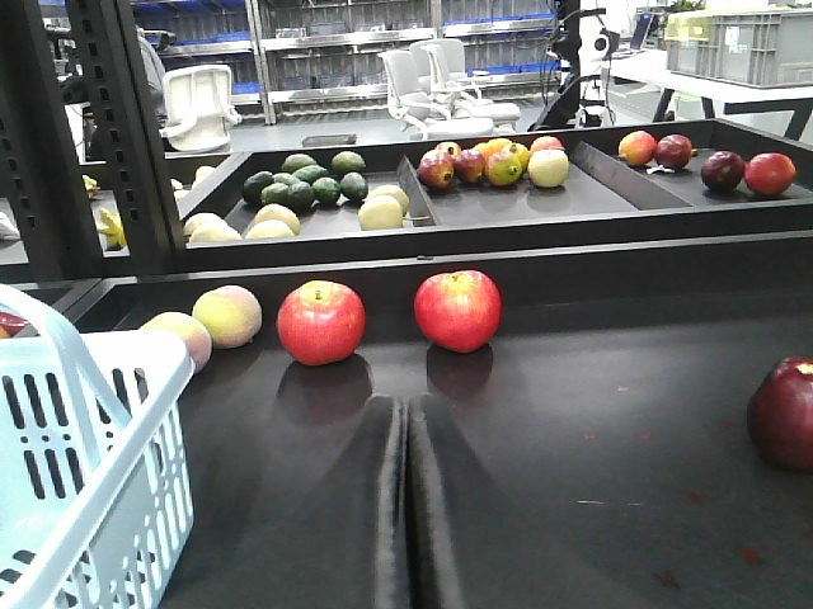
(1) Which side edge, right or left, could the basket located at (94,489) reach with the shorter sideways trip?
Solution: left
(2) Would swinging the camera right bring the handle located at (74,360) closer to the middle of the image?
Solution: no
